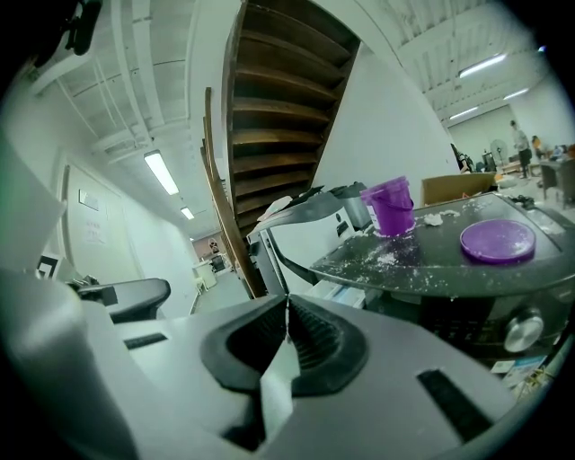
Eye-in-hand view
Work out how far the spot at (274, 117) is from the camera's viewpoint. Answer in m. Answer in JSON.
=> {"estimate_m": 1.041}
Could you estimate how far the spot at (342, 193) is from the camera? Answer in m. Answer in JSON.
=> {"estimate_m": 1.164}
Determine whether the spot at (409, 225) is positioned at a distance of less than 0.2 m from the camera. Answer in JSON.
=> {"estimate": false}
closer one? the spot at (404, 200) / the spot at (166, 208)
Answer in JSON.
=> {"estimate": "spot at (404, 200)"}
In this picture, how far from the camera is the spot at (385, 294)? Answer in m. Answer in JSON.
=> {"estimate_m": 0.196}
